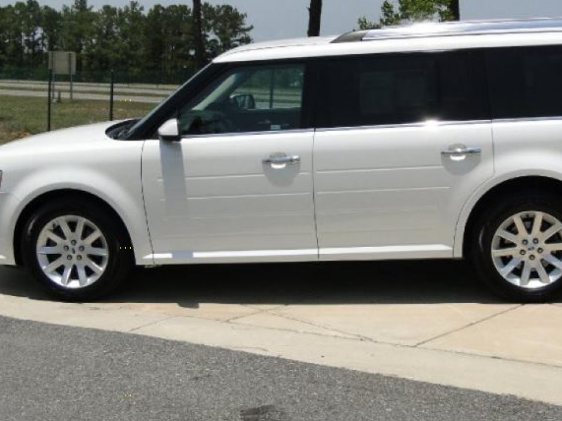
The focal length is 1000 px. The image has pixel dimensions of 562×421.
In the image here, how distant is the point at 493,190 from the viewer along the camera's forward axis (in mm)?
7078

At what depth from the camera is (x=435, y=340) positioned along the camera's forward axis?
6.32 metres

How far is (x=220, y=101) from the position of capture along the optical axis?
7.29 meters

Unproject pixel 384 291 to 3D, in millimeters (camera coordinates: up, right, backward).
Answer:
(-625, 795, -7669)

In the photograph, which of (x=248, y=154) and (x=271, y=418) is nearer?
(x=271, y=418)

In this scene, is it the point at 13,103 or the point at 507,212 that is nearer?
the point at 507,212

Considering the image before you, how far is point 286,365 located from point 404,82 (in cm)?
239

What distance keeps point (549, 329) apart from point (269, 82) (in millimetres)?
2661

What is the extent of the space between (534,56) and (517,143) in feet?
2.14

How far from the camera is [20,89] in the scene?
1535 inches

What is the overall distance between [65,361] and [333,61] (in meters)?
2.87

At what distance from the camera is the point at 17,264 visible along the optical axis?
7.61 meters

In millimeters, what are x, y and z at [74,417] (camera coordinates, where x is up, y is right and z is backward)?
(-1030, -1027, -5019)

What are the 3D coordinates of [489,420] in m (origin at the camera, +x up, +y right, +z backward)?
(-1.03, 1.02, -4.87)

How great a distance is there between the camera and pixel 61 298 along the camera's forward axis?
7.53 m

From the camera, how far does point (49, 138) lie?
786cm

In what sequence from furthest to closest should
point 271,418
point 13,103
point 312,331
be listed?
point 13,103, point 312,331, point 271,418

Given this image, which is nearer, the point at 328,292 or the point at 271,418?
the point at 271,418

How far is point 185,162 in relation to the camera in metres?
7.20

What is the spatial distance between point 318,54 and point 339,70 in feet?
0.63

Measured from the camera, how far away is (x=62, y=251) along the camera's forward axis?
24.5 feet

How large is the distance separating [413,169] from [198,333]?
1.89 m

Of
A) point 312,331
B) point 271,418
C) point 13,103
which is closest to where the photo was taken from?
point 271,418
